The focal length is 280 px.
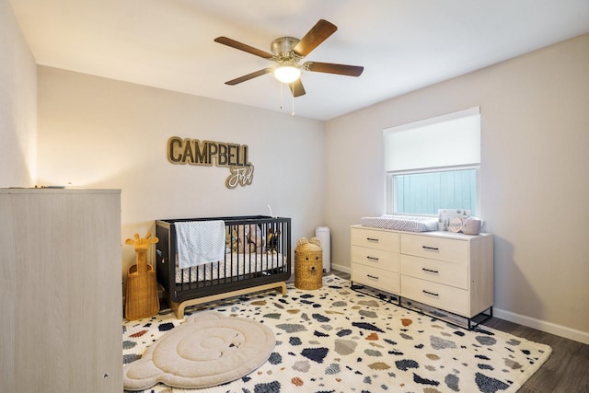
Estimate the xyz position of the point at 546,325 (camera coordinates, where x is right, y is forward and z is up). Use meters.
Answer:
(2.11, 2.35, -1.08)

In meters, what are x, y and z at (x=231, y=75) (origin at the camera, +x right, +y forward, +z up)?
(-0.64, 2.83, 1.22)

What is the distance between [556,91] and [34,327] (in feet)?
11.9

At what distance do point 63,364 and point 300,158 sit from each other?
358 cm

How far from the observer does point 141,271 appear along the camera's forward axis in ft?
9.02

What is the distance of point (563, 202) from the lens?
7.43ft

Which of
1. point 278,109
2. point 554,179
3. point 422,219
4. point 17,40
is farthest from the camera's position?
point 278,109

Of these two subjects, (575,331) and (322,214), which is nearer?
(575,331)

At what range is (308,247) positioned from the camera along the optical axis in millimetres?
3465

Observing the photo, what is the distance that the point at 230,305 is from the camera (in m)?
2.94

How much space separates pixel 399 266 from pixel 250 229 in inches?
65.7

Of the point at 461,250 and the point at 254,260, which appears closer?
the point at 461,250

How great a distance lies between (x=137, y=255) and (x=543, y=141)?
12.5 feet

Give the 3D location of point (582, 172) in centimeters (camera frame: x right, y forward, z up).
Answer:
(224, 218, 19)

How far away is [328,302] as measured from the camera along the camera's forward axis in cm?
299

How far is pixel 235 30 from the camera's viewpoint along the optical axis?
6.73 feet

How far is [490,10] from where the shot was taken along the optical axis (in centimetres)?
184

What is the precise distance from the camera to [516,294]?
2520mm

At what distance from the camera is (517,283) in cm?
252

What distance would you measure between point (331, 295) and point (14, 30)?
11.3ft

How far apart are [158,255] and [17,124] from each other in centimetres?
161

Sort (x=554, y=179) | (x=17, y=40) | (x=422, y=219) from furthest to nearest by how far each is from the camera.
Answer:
(x=422, y=219) → (x=554, y=179) → (x=17, y=40)

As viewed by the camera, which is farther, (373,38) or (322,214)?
(322,214)
